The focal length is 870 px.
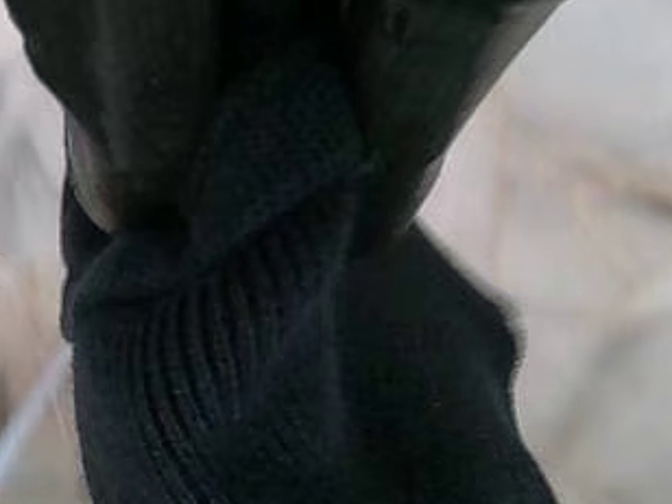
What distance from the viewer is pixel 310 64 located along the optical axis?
0.064m

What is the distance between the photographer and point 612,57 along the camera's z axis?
0.903 m

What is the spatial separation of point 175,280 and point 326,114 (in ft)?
0.054

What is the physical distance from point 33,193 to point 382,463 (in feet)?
3.238

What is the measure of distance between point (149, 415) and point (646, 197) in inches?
38.49

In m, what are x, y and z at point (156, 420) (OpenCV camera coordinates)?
(-0.014, 0.013, 0.064)

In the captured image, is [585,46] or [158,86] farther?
[585,46]

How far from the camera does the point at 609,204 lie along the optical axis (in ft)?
3.222

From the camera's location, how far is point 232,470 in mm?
65

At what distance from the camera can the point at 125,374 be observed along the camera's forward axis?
0.064 meters

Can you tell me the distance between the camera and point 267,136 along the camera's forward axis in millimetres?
63

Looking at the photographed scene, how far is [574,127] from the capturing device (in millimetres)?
937

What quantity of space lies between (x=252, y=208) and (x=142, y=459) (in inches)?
0.81

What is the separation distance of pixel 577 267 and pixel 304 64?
39.26 inches

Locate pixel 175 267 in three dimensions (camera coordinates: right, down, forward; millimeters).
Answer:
(-12, 1, 65)

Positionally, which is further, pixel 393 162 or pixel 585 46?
pixel 585 46

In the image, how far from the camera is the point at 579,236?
1.003m

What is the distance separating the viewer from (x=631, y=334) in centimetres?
107.9

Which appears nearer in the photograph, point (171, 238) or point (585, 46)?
point (171, 238)

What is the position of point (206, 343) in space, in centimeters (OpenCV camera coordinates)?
(-1.0, 0.7, 6.4)
